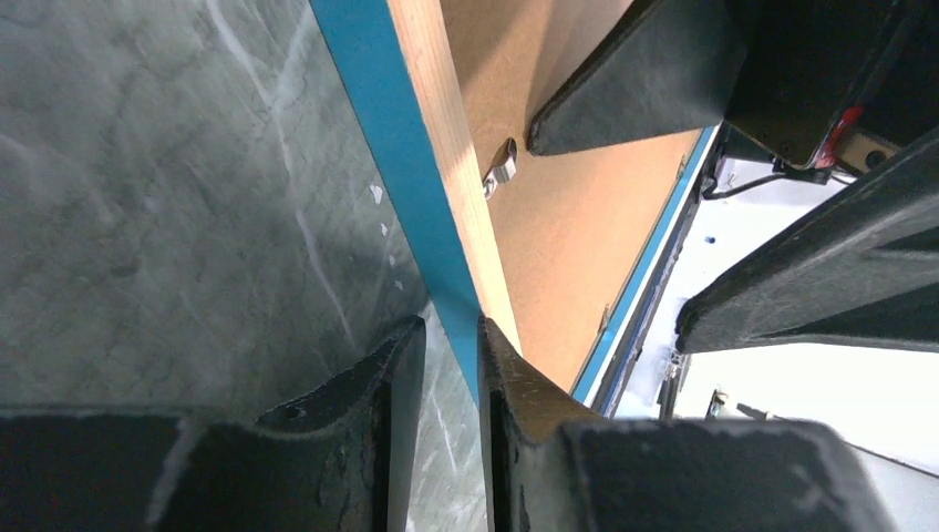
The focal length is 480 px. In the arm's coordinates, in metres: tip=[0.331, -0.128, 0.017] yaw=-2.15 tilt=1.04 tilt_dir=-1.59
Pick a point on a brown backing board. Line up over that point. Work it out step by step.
Brown backing board: pixel (575, 211)
Spot straight below the gripper: (423, 315)
Error right in the image ≈ 0.098 m
Error up in the image ≈ 0.013 m
Image right, in the arm's axes = (cos(yaw), sin(yaw)) = (cos(-2.15), sin(-2.15)) = (-0.547, -0.837)
Image up, in the arm's axes = (-sin(yaw), cos(yaw)) = (0.837, -0.547)
Move = error right × image right + error up × image up = 0.098 × (-0.547, -0.837) + 0.013 × (0.837, -0.547) = (-0.043, -0.089) m
Goal = tip + move = (0.331, -0.128) + (-0.043, -0.089) = (0.288, -0.217) m
Distance to move = √((-0.043)² + (-0.089)²) = 0.099 m
Already lined up (within 0.02 m)? 0.099 ≥ 0.02, so no
